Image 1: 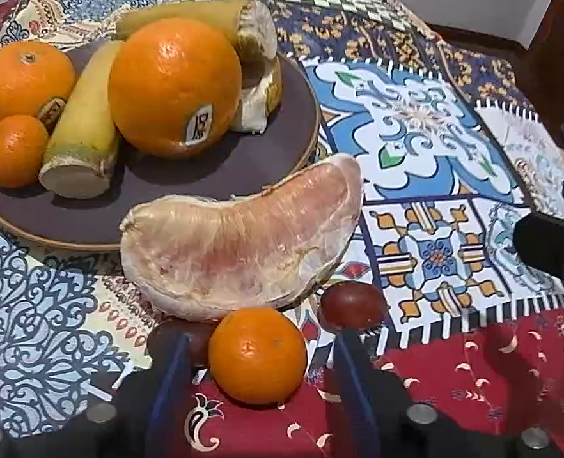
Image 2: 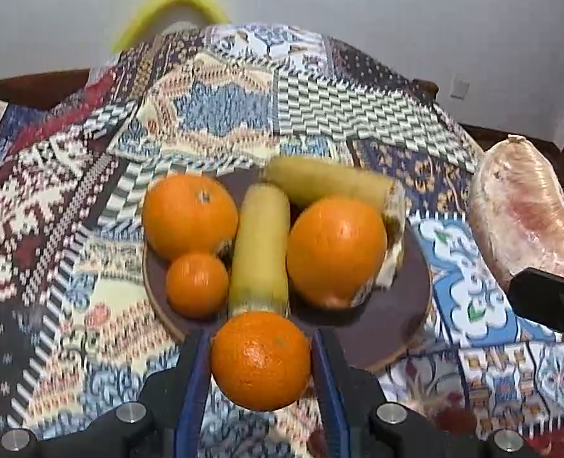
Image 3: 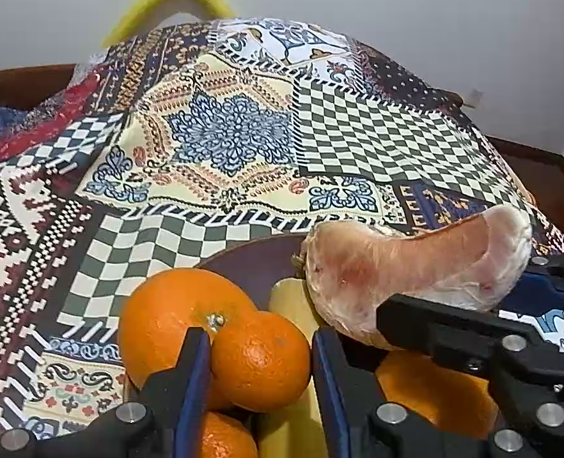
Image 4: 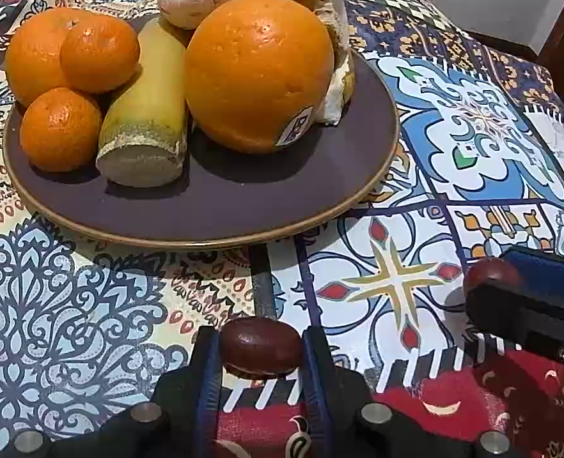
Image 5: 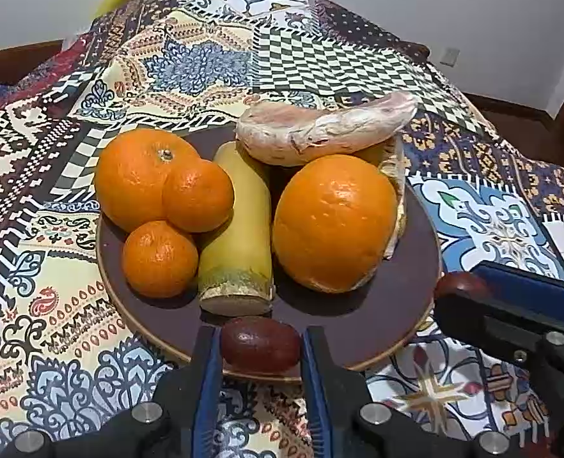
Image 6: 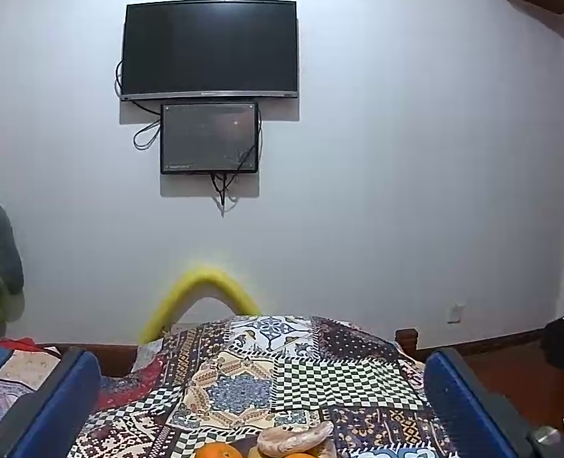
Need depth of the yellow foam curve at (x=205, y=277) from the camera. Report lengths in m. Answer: Approx. 1.623 m
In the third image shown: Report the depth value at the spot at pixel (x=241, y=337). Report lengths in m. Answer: Approx. 0.112 m
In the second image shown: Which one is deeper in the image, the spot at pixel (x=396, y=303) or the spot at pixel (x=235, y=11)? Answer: The spot at pixel (x=235, y=11)
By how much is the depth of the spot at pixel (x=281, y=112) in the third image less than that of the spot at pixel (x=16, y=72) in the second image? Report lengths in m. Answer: 0.804 m
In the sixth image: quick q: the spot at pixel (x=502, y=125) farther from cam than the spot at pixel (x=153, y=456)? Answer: Yes
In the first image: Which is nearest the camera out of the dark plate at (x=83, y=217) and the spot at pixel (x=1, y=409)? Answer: The spot at pixel (x=1, y=409)
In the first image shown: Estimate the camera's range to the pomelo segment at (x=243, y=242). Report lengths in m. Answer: Approx. 0.141 m
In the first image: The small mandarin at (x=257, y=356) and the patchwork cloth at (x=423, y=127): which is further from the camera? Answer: The patchwork cloth
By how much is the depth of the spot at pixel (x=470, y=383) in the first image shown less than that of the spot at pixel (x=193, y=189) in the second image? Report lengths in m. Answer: 0.102 m
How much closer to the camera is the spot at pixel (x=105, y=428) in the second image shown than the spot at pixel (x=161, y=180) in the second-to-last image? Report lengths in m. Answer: 0.116 m
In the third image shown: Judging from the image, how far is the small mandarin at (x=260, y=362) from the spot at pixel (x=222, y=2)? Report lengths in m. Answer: Approx. 1.292 m
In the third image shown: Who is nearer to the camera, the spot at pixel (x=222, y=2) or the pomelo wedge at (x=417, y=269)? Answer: The pomelo wedge at (x=417, y=269)
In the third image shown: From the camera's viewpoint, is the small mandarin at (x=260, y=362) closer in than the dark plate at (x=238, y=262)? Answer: Yes
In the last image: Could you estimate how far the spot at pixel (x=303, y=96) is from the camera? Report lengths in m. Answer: Approx. 1.588 m
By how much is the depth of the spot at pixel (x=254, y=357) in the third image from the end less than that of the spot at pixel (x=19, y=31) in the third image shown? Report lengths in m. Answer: 0.903 m
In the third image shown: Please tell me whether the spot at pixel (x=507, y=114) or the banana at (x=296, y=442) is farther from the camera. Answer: The spot at pixel (x=507, y=114)
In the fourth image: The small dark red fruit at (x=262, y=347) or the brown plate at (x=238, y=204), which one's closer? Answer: The small dark red fruit
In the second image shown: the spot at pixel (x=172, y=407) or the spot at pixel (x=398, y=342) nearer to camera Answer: The spot at pixel (x=172, y=407)
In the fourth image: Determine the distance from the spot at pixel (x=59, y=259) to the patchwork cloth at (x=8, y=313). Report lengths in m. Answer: Approx. 0.029 m
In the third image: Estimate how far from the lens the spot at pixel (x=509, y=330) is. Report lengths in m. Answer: Approx. 0.094 m
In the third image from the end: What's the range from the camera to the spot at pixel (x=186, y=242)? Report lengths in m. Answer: Approx. 0.122 m
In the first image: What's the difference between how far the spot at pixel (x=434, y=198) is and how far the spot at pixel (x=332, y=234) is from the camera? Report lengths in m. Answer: Approx. 0.036 m
